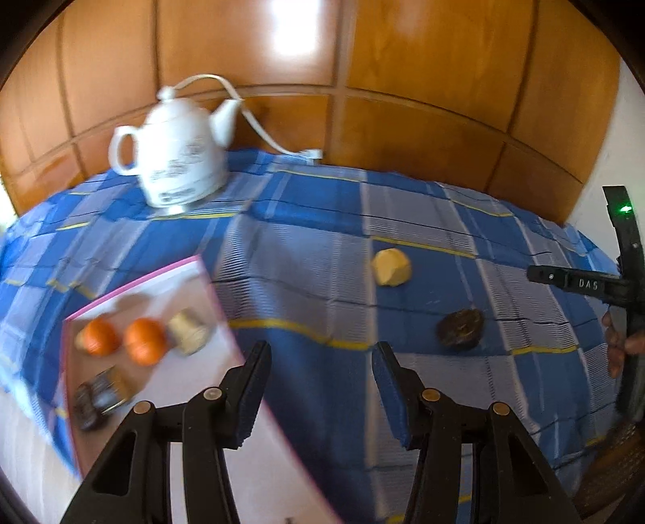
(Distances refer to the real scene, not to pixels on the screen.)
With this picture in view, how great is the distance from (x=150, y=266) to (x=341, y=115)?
1.374 feet

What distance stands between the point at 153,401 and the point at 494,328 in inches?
14.35

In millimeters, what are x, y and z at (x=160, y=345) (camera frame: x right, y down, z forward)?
(-134, 54, 171)

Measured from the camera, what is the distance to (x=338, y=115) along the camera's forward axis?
401mm

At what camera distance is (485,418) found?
0.06m

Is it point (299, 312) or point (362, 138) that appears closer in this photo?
point (299, 312)

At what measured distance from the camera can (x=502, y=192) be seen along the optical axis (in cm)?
46.8

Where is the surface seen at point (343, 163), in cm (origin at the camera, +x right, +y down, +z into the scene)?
(4.9, -24.7, 47.9)

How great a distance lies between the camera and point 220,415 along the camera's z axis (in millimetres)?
68

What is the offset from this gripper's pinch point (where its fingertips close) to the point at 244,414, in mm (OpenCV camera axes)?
(-25, 10, -59)

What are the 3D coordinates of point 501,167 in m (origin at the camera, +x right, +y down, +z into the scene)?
(0.426, -0.267, 0.421)

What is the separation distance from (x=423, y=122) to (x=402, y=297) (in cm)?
37.4

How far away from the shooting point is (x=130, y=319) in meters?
0.20

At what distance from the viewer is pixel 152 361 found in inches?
6.59

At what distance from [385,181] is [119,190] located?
0.56 metres

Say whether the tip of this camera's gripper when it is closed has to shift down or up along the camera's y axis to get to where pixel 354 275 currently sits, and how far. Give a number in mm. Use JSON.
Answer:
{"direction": "up", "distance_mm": 40}

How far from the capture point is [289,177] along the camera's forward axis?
0.40 m

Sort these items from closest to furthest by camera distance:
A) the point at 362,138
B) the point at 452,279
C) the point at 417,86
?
the point at 452,279 < the point at 417,86 < the point at 362,138

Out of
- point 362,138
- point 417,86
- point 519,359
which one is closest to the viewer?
point 519,359

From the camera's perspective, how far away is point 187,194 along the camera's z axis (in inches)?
12.57

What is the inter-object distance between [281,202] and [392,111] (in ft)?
0.95

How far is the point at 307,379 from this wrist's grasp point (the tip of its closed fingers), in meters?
0.06

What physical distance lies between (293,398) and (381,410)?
0.242ft

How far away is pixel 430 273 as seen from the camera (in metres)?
0.29

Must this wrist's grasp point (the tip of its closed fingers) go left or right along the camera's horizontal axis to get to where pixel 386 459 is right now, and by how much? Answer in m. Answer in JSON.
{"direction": "right", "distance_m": 0.051}

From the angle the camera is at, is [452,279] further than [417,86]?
No
